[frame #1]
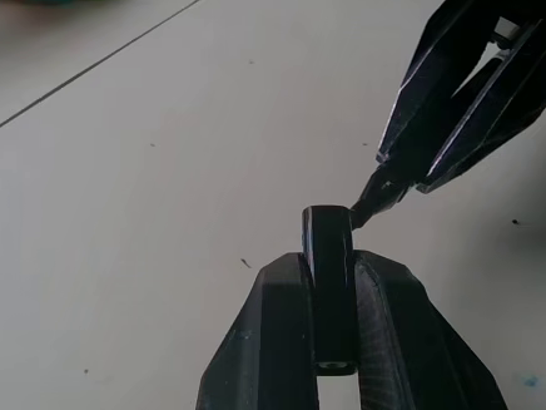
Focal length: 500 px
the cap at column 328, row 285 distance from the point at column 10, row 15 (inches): 10
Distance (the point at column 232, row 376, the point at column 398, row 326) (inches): 1
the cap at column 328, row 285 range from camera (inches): 4
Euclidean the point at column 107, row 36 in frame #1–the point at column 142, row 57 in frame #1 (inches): 1
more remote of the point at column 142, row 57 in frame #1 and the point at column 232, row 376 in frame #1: point at column 142, row 57 in frame #1
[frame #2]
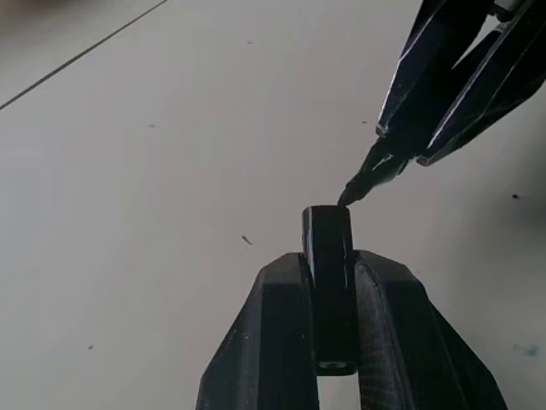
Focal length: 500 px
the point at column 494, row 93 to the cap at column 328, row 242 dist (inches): 2
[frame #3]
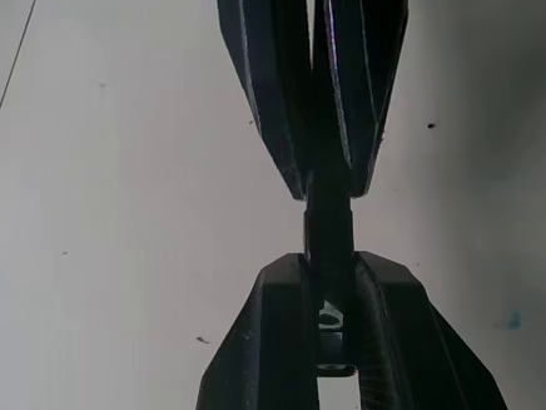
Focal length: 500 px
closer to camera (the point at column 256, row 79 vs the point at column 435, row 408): point at column 435, row 408
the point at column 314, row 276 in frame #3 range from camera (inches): 4
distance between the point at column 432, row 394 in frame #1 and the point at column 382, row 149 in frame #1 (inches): 3
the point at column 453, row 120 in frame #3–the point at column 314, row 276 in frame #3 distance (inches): 3
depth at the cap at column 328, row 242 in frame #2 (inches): 4
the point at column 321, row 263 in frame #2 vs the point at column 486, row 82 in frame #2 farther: point at column 486, row 82 in frame #2
